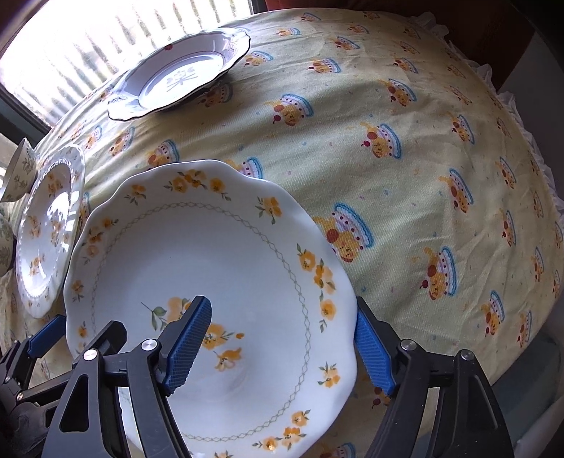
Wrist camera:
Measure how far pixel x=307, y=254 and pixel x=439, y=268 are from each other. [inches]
4.2
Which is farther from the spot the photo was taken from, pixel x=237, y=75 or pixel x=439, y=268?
pixel x=237, y=75
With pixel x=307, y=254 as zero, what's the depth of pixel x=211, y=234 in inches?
0.9
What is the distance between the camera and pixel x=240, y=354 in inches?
4.7
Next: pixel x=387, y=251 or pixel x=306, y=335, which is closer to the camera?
pixel x=306, y=335
